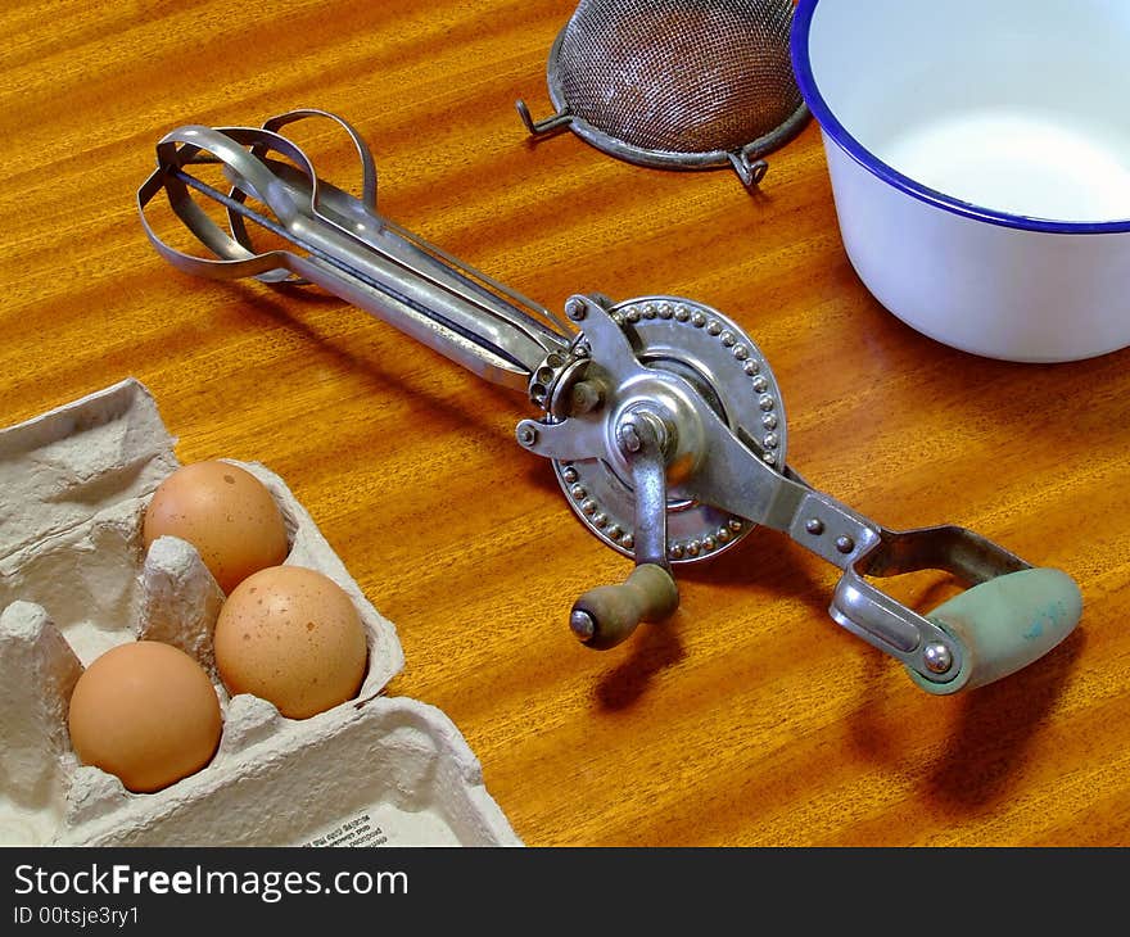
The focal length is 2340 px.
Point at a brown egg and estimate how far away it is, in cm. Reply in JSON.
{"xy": [145, 715], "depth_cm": 62.9}
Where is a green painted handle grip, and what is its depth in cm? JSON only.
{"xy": [1006, 624], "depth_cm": 64.6}
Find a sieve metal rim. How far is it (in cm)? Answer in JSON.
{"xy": [664, 157], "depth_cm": 84.3}
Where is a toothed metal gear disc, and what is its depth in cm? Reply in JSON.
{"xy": [728, 397], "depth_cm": 71.1}
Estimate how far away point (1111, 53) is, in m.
0.807
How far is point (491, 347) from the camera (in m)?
0.718
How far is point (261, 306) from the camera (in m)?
0.804
